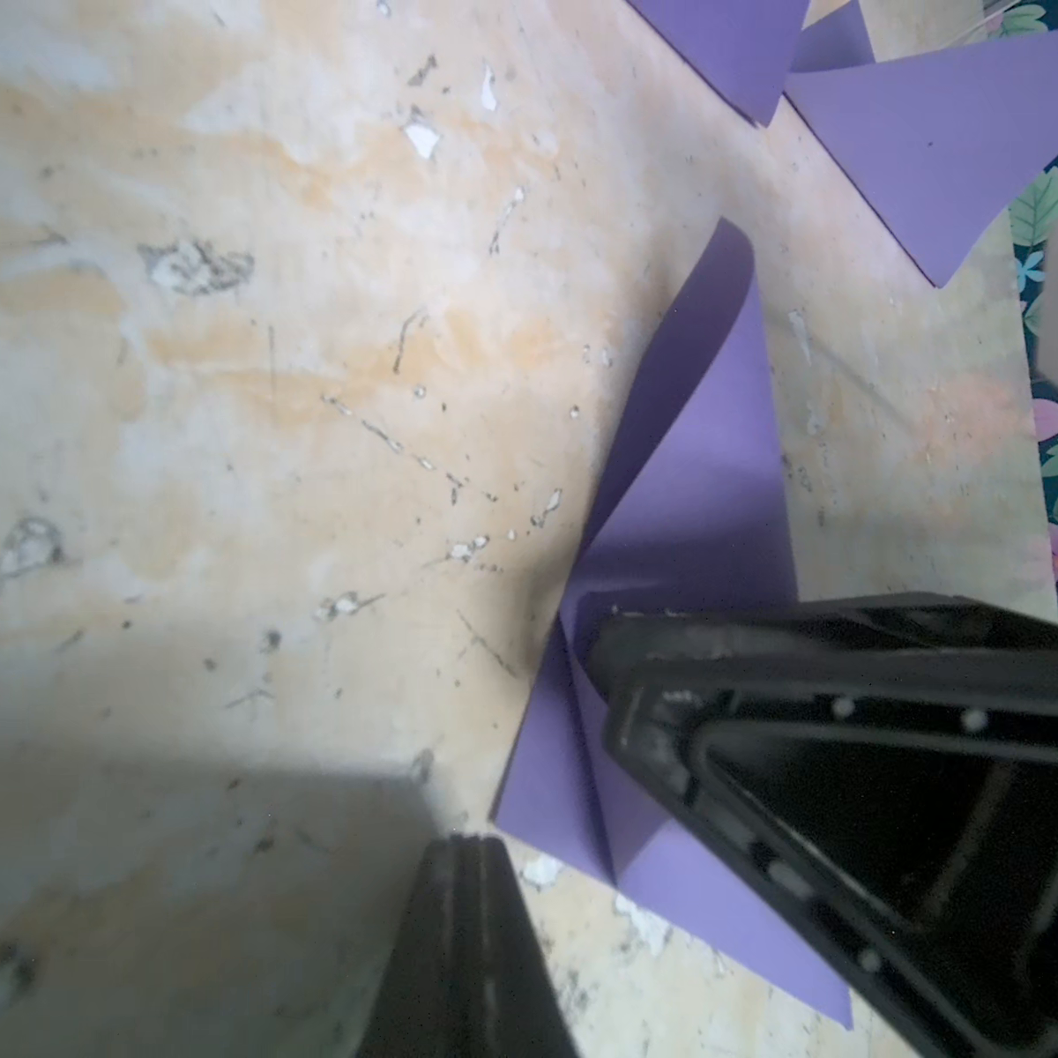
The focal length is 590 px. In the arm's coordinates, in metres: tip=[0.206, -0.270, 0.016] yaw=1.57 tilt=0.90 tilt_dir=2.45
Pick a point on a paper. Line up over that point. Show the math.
Paper: at (687, 531)
Going straight down, the gripper lands at: (446, 851)
Error right in the picture ≈ 0.048 m
Error up in the picture ≈ 0.055 m
Picture right, in the arm's axes = (cos(yaw), sin(yaw)) = (cos(1.57), sin(1.57)) = (0.001, 1.000)
Picture up, in the arm's axes = (-sin(yaw), cos(yaw)) = (-1.000, 0.001)
Move = error right × picture right + error up × picture up = 0.048 × (0.001, 1.000) + 0.055 × (-1.000, 0.001) = (-0.055, 0.048) m
Goal = tip + move = (0.206, -0.270) + (-0.055, 0.048) = (0.151, -0.222) m
Length of the move = √((-0.055)² + 0.048²) = 0.073 m
Already lined up (within 0.02 m)? 0.073 ≥ 0.02, so no
